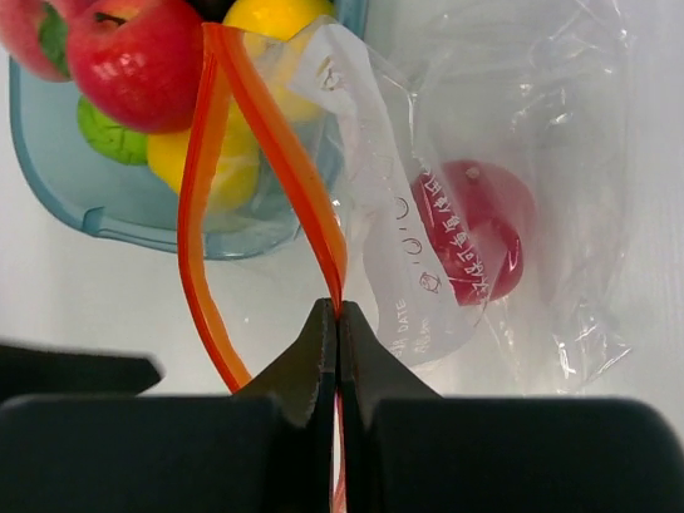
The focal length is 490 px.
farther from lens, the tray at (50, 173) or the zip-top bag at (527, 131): The tray
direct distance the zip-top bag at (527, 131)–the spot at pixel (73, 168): 31.0 centimeters
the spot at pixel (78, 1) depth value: 28.0 centimeters
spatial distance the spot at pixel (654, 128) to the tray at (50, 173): 38.3 centimeters
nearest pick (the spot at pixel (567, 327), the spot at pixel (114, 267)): The spot at pixel (567, 327)
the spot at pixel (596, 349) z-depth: 28.9 centimeters
